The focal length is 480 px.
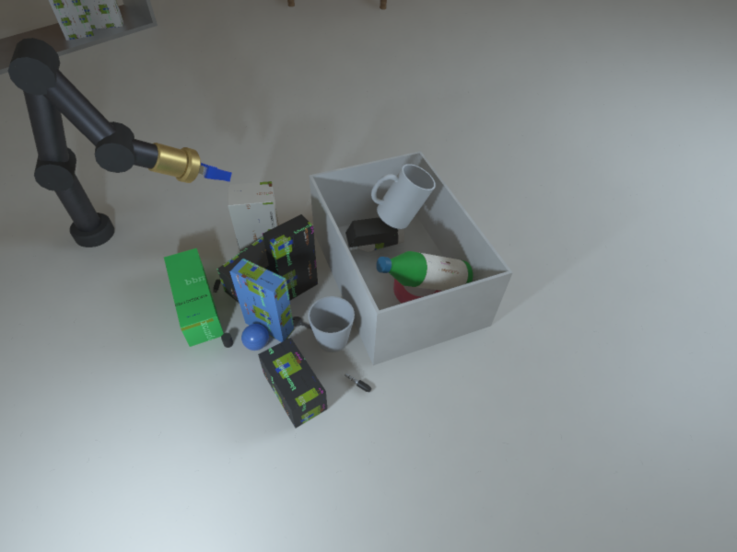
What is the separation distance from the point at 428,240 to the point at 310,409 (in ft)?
1.653

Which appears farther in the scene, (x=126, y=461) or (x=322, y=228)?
(x=322, y=228)

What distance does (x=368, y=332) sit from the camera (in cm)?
86.8

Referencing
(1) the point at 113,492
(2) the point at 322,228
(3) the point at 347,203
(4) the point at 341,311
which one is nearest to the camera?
(1) the point at 113,492

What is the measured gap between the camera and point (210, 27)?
181.8 cm

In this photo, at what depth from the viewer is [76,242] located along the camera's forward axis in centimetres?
107.7

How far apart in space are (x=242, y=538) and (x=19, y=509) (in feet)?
1.146

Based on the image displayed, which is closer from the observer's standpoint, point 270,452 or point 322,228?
point 270,452

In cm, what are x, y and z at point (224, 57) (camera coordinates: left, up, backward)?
(50.6, 76.7, -166.8)

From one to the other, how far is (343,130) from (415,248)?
1.679ft

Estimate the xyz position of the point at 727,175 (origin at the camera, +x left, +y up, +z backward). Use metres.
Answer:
(-0.997, 0.280, -1.321)

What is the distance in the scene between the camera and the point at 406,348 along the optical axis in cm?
90.7

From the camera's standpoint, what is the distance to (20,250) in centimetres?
106.7

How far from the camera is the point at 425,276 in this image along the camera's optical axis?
89.3 centimetres

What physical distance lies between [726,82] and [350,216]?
149.7cm

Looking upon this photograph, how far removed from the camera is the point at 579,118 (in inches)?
58.49

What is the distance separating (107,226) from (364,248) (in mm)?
585

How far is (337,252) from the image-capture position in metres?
0.938

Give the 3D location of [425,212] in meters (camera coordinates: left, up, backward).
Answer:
(-0.133, 0.151, -1.119)

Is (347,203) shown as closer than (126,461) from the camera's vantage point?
No

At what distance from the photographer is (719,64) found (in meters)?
1.744

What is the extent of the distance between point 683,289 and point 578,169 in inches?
17.10

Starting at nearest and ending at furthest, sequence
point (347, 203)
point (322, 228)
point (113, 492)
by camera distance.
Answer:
point (113, 492), point (322, 228), point (347, 203)
